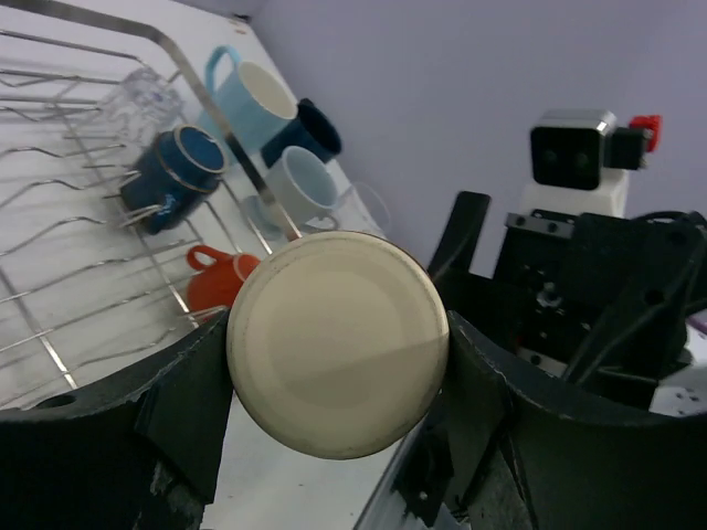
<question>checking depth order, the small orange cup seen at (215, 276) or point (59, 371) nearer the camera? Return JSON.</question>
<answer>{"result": "point (59, 371)"}</answer>
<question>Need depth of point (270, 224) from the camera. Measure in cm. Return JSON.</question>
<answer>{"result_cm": 53.3}</answer>
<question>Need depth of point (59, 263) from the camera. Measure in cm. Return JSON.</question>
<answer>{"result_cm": 33.2}</answer>
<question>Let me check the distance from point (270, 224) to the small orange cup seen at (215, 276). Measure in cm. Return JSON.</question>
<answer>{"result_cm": 17.9}</answer>
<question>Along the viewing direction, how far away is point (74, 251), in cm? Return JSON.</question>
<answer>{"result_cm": 34.6}</answer>
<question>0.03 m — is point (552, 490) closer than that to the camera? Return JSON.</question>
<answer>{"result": false}</answer>
